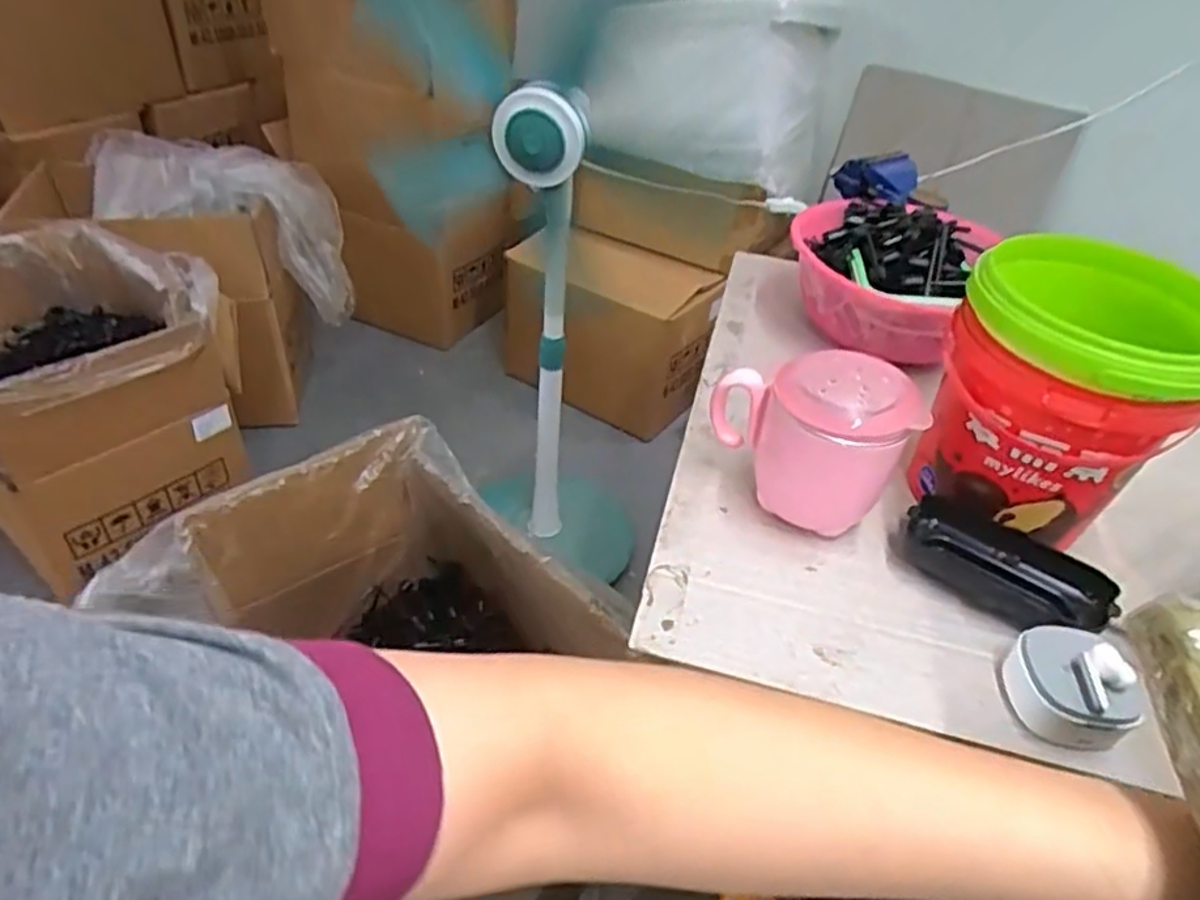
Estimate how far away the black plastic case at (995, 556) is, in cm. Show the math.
Edges: (901, 523), (1110, 622)
Real size ≈ 13.3 cm
Size in pixels = sqrt((1110 - 901)^2 + (622 - 523)^2) = 231 px
Focal length ≈ 760 px
Depth = focal length * real size / size in pixels = 760 * 13.3 / 231 = 43.8 cm
